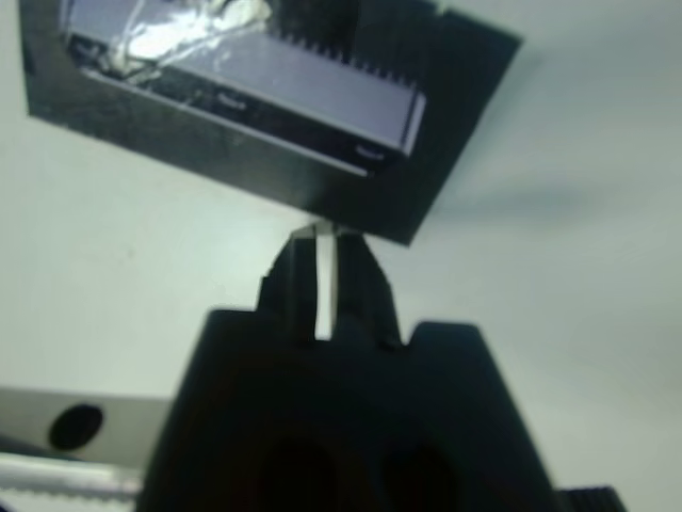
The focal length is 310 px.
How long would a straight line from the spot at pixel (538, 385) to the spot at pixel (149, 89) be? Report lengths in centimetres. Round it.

The distance is about 18 cm.

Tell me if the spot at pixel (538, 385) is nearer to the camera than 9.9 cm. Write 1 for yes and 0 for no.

0

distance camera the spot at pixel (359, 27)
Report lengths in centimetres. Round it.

Roughly 6 cm.

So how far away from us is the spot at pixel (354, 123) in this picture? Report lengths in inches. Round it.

3 in.

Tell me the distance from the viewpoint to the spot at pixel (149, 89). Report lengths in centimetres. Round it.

Approximately 7 cm.

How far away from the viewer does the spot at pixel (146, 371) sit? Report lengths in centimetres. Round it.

Close to 18 cm.

